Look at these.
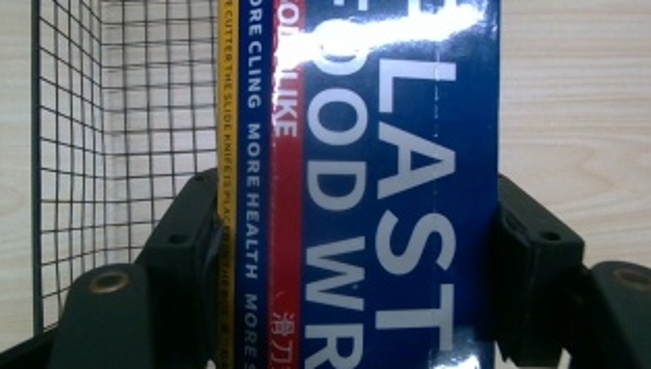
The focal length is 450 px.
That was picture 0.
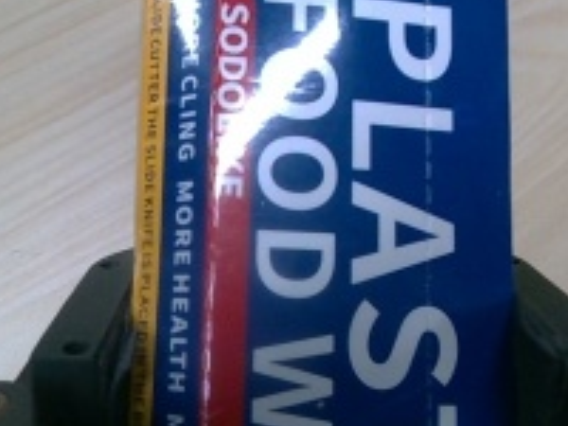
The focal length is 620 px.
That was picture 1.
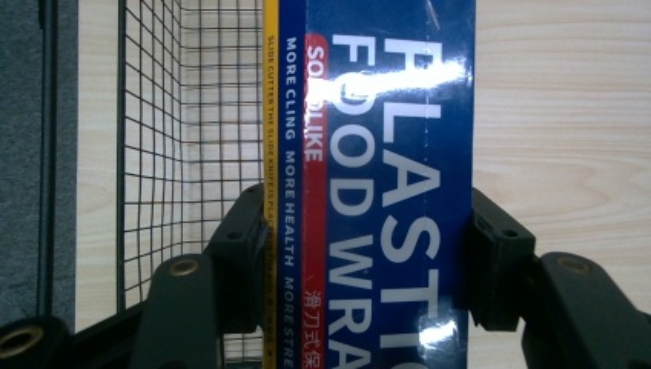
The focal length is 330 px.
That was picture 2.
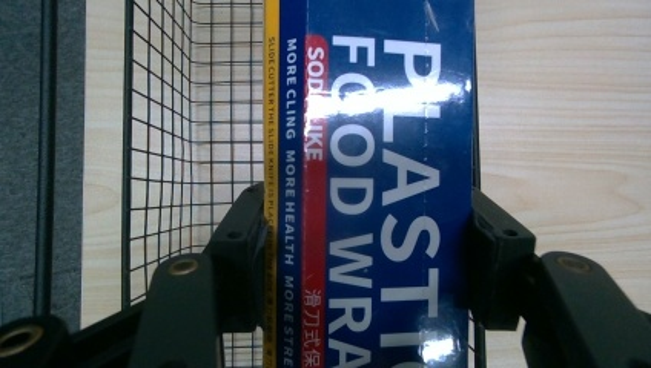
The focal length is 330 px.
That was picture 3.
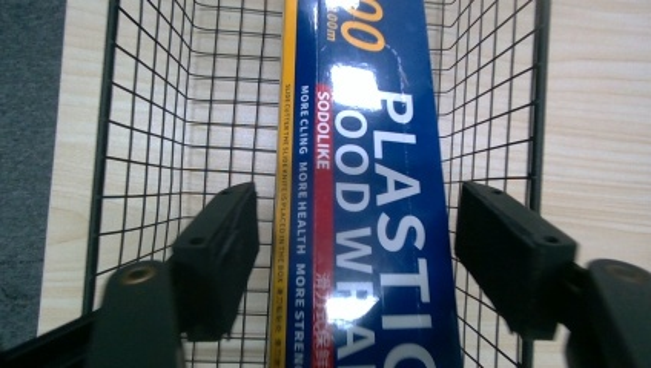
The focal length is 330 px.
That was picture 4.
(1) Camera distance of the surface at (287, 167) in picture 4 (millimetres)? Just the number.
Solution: 82
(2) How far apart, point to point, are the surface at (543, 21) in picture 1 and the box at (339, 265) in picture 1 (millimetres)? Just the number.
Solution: 231
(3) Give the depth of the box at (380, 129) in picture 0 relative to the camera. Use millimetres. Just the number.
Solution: 78
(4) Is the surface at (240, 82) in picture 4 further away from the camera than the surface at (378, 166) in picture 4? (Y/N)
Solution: Y
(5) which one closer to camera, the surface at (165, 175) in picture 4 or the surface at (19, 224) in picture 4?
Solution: surface at (165, 175) in picture 4
